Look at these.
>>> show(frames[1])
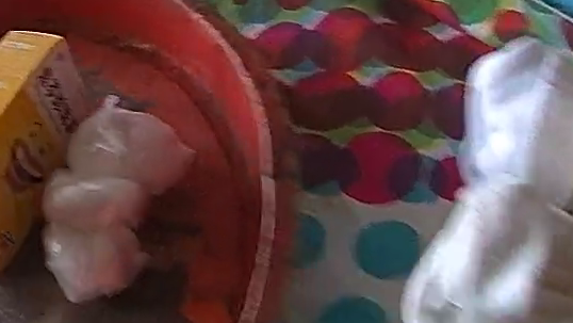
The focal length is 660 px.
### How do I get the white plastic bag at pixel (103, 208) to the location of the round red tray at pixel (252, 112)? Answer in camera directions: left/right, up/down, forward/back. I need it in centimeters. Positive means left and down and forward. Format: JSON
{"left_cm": -5.3, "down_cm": -3.4, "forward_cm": 0.2}

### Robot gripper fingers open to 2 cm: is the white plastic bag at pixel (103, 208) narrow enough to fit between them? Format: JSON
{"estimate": false}

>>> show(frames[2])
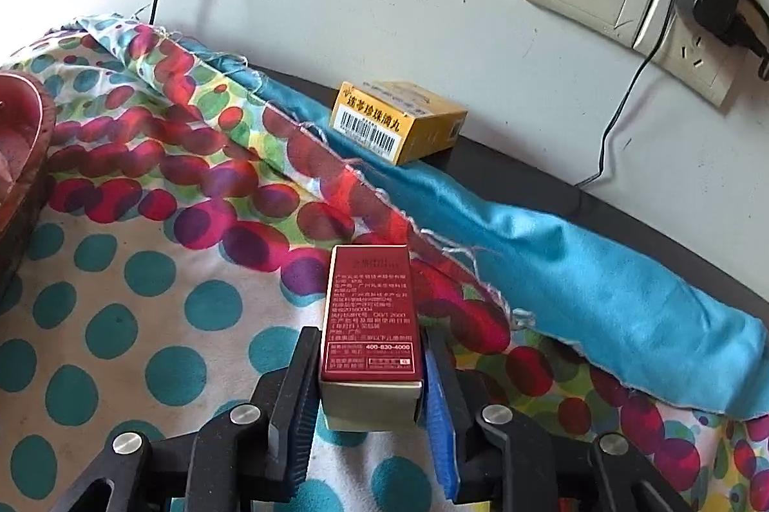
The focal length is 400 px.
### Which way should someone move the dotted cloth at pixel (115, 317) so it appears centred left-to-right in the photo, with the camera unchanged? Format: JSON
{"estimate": "right"}

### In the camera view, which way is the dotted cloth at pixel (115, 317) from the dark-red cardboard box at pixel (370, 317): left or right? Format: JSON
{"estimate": "left"}

